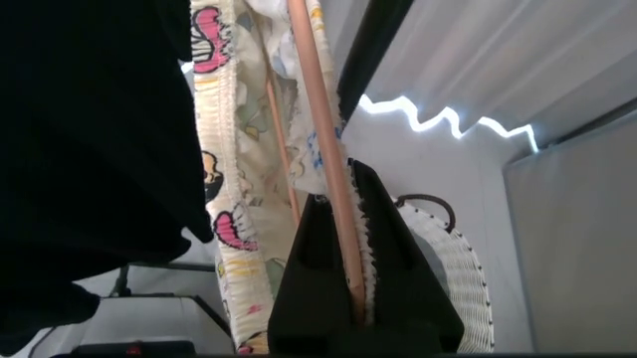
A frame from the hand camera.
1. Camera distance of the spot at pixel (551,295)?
~111.4 cm.
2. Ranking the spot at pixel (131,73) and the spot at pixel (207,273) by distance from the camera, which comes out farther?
The spot at pixel (207,273).
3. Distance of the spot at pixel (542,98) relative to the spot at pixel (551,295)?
~72.3 cm.
